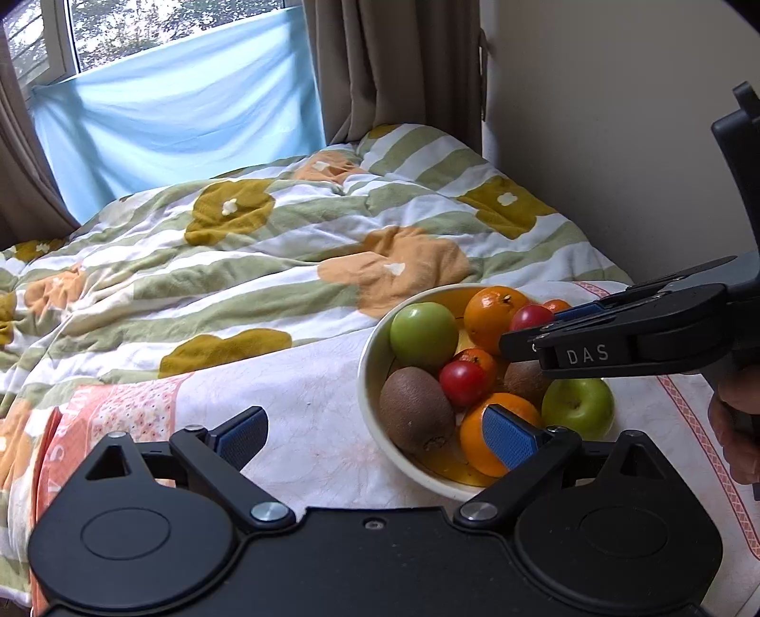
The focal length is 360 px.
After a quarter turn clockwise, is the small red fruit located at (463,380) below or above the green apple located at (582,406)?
above
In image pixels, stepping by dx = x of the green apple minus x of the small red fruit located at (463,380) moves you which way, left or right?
right
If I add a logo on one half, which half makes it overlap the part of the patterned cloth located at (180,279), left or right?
left
